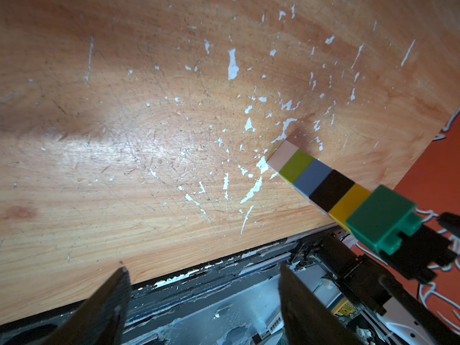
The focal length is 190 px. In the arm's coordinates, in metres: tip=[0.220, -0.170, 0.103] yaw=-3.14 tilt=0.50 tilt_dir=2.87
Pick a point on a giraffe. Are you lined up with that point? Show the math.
Giraffe: at (319, 182)
Spot straight below the gripper: (152, 175)
Offset right in the image ≈ 0.131 m
Offset up in the image ≈ -0.011 m
Image right, in the arm's axes = (cos(yaw), sin(yaw)) = (cos(-3.14), sin(-3.14)) = (-1.000, -0.002)
Image up, in the arm's axes = (-sin(yaw), cos(yaw)) = (0.002, -1.000)
Move = offset right · image right + offset up · image up = 0.131 · (-1.000, -0.002) + (-0.011) · (0.002, -1.000) = (-0.131, 0.011) m
Target = tip + move = (0.220, -0.170) + (-0.131, 0.011) = (0.089, -0.159) m
Length of the move = √((-0.131)² + 0.011²) = 0.131 m
Lined up (within 0.02 m)? 0.131 ≥ 0.02, so no
